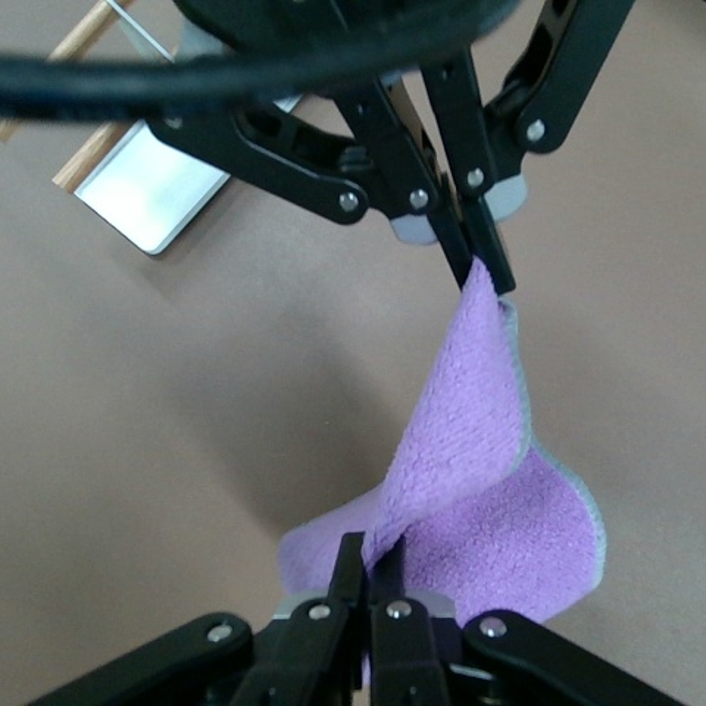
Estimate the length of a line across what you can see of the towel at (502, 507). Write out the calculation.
True span ≈ 6.7 cm
Opposite edges: (402, 438), (602, 575)
Apparent span = √((602 - 402)² + (575 - 438)²) = 242 px
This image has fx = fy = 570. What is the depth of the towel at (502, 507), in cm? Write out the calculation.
Distance from the camera = focal length × true span / apparent span = 570 × 6.7 / 242 = 15.8 cm
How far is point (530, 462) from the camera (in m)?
0.168
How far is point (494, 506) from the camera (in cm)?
15.7
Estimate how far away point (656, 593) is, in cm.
40.2
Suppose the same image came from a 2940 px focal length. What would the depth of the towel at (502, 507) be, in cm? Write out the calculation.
Distance from the camera = focal length × true span / apparent span = 2940 × 6.7 / 242 = 81.4 cm
